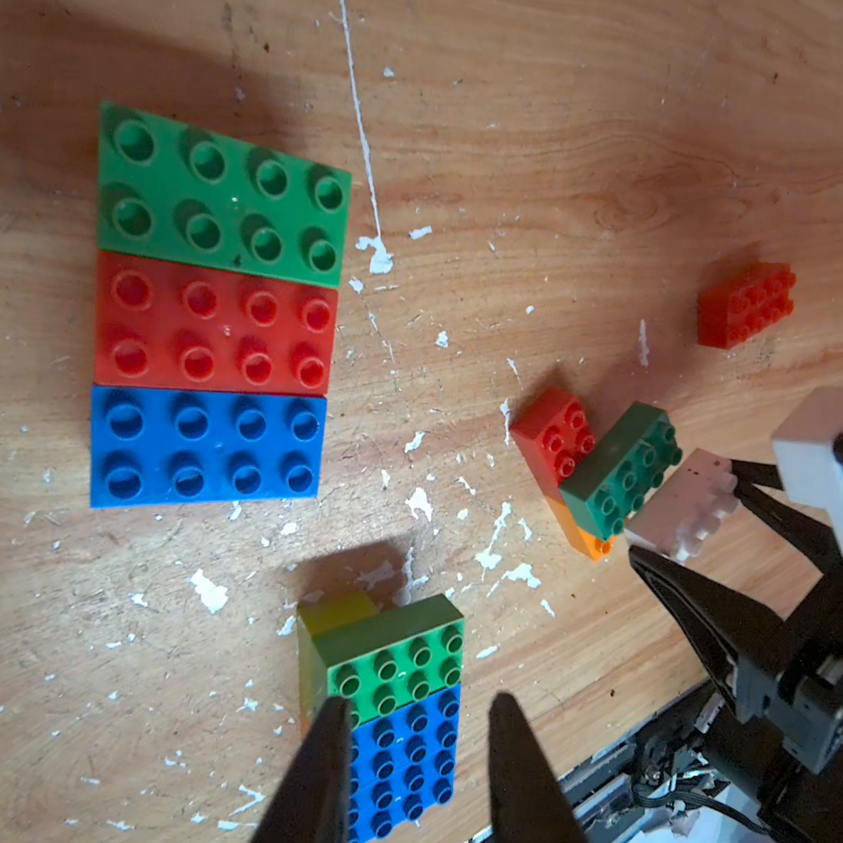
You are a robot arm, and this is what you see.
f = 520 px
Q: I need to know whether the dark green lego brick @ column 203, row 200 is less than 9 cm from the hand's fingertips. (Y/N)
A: N
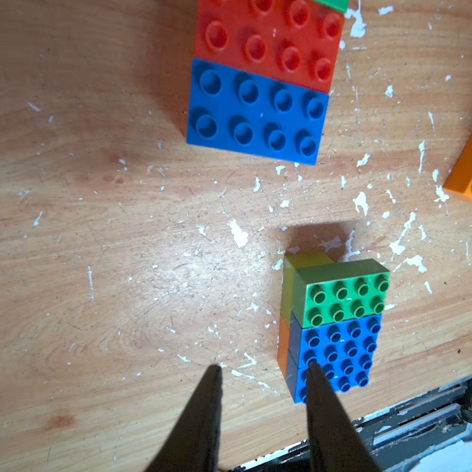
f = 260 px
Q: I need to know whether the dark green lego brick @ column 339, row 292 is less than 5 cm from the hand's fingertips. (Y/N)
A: N
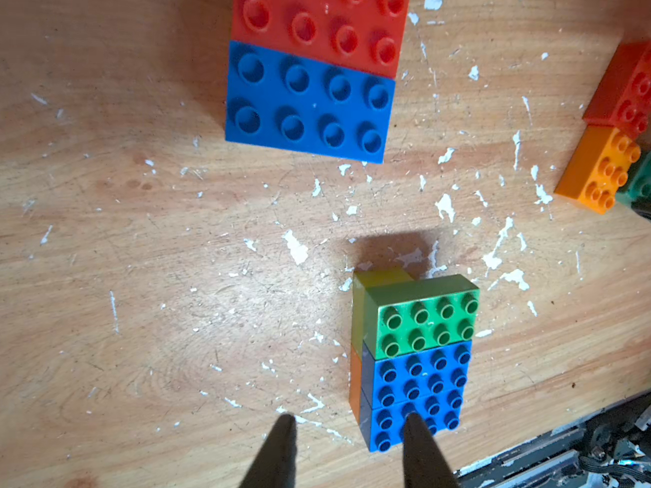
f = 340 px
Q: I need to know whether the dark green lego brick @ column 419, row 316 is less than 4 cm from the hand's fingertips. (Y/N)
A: N
